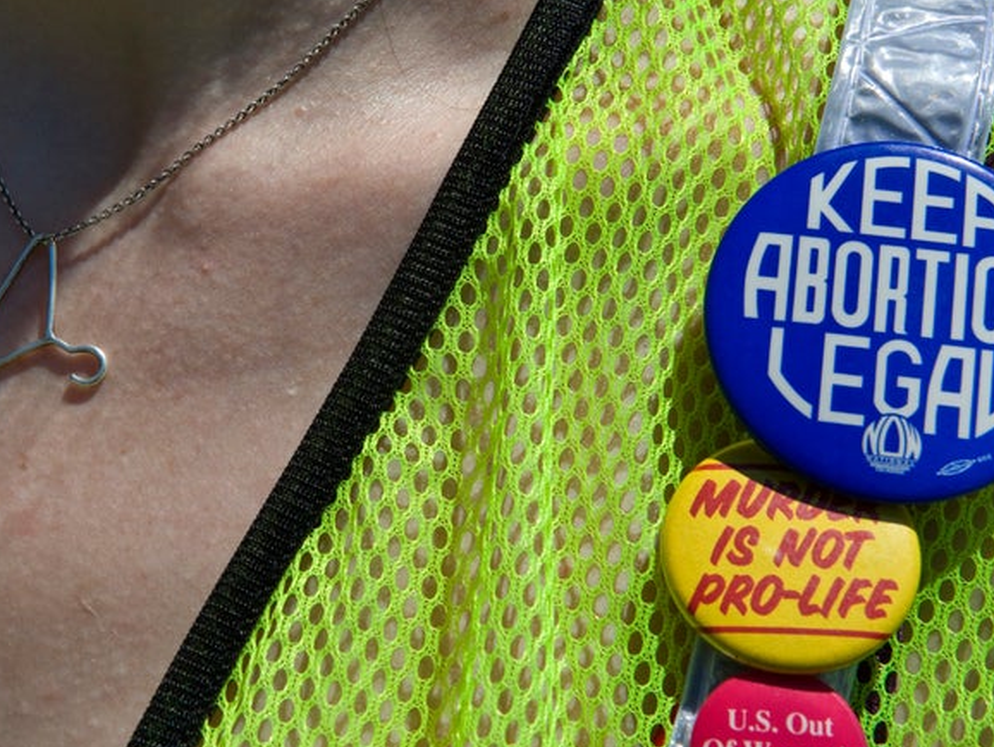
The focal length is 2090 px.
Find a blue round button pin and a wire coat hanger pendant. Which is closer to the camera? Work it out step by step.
Blue round button pin: at (895, 322), depth ≈ 30.4 cm
Wire coat hanger pendant: at (47, 326), depth ≈ 37.5 cm
Depths: 30.4 < 37.5
Closer to the camera: blue round button pin
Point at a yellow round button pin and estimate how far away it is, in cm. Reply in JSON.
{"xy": [786, 563], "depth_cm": 30.3}
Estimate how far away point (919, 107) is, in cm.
31.8
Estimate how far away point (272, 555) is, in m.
0.327
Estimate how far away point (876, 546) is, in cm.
30.4
